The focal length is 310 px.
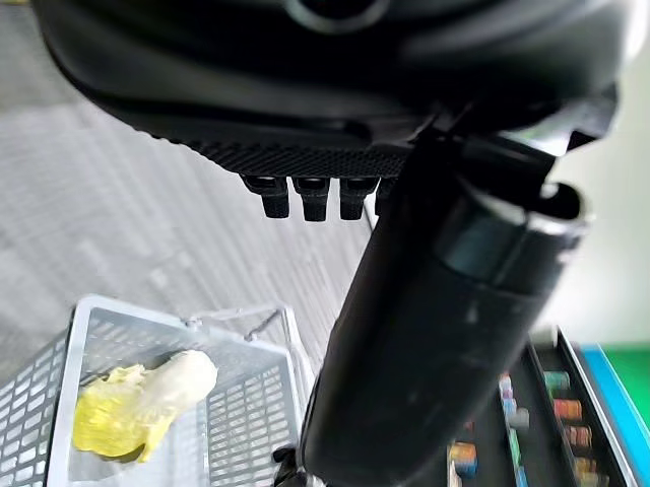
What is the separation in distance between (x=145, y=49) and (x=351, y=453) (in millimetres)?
100

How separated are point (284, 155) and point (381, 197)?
0.06 metres

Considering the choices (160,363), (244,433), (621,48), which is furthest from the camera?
(244,433)

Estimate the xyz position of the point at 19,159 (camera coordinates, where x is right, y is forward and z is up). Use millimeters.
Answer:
(-684, 638, 208)

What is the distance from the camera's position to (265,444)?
513 mm

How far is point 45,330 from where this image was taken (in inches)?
24.94

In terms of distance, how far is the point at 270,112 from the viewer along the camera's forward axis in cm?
5.5

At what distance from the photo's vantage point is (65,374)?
0.29 m

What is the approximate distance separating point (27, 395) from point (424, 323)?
486mm

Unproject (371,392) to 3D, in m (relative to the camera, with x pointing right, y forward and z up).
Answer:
(0.007, 0.074, -0.033)

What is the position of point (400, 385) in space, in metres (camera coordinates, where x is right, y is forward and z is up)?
(0.014, 0.070, -0.029)

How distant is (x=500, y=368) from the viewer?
0.07 meters

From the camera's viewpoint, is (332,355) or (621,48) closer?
(621,48)

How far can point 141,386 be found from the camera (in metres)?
0.41

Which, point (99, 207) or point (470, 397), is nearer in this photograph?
point (470, 397)

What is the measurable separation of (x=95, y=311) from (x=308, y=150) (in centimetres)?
37.3

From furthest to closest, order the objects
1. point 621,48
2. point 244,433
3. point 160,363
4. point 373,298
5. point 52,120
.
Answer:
point 52,120 → point 244,433 → point 160,363 → point 373,298 → point 621,48

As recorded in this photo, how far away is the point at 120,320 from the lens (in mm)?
352

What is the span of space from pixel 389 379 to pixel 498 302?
0.099ft

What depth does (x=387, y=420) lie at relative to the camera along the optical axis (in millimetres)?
77

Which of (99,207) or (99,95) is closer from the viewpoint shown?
(99,95)

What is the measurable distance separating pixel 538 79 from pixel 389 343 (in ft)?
0.18

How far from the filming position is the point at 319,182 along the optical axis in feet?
0.41
